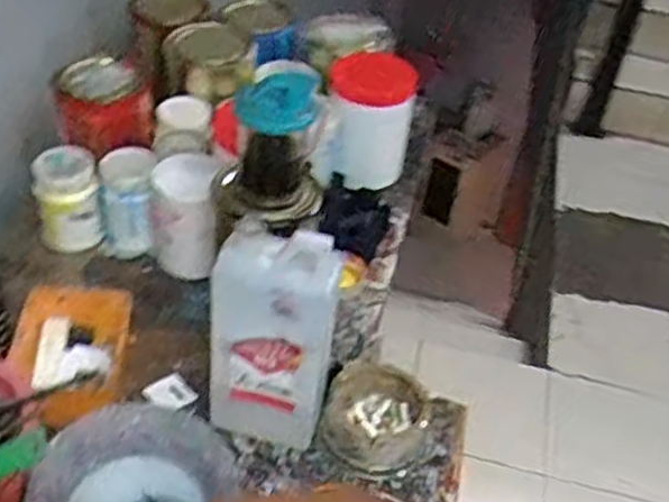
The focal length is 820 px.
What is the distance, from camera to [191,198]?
2.750 feet

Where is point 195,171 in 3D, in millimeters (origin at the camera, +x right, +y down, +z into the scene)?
(-148, -84, 875)

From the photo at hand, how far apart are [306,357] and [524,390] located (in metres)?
1.344

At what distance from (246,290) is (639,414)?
4.937 feet

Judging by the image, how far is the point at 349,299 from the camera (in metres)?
0.884

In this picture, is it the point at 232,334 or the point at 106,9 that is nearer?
the point at 232,334

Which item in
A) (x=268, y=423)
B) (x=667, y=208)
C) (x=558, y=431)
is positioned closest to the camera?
(x=268, y=423)

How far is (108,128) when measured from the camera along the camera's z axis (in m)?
0.898

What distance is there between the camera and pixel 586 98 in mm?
2740

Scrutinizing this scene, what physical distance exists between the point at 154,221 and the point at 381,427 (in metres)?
0.335

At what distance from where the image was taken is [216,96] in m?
1.014

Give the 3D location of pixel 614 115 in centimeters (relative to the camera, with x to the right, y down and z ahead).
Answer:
(87.2, -42.1, 263.8)

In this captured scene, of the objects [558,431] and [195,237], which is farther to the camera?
[558,431]

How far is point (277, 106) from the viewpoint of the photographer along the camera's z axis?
725 mm

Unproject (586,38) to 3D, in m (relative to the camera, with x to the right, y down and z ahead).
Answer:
(0.768, -0.646, 2.592)

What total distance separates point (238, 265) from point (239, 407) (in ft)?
0.492

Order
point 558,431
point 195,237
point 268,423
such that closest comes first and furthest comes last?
point 268,423
point 195,237
point 558,431

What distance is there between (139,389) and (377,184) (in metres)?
0.427

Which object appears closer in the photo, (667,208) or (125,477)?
(125,477)

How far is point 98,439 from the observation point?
66.2cm

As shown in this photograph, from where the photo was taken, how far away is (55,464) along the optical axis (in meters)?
0.650

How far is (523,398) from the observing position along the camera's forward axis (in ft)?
6.256

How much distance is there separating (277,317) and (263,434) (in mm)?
142
